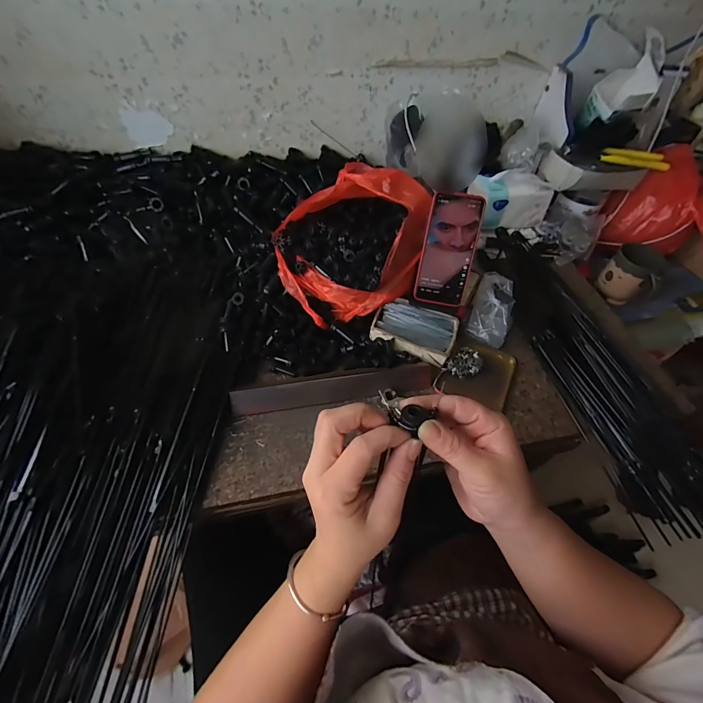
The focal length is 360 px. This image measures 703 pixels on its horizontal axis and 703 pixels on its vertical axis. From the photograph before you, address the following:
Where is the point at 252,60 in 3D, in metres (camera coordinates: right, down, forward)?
(-0.172, -0.509, 0.612)

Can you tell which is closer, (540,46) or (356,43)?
(356,43)

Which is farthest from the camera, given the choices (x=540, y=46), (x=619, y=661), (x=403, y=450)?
(x=540, y=46)

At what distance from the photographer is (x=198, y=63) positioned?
59.7cm

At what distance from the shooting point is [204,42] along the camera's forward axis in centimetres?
57.6

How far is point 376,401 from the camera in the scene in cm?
52.7

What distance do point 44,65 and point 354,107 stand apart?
1.703ft

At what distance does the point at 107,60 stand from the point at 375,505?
78.7 centimetres

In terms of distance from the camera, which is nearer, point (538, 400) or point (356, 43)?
point (538, 400)

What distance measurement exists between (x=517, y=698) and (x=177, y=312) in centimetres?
55.7

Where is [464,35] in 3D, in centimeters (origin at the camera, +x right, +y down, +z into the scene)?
(21.1, -58.7, 64.0)

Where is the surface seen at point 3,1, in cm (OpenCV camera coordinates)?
(-49.2, -49.7, 50.2)

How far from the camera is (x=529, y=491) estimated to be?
26.3 cm

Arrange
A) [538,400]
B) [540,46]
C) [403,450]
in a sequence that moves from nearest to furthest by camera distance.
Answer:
[403,450] → [538,400] → [540,46]

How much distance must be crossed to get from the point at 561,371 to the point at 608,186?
0.488 metres

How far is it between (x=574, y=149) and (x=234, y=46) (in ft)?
2.233

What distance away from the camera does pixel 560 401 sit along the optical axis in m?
0.539

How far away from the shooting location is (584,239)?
73.1cm

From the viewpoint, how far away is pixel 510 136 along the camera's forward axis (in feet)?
2.407

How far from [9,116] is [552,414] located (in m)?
1.012

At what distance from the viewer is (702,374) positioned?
1231mm

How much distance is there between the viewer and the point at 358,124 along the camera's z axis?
746 millimetres

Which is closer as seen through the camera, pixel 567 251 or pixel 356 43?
pixel 356 43
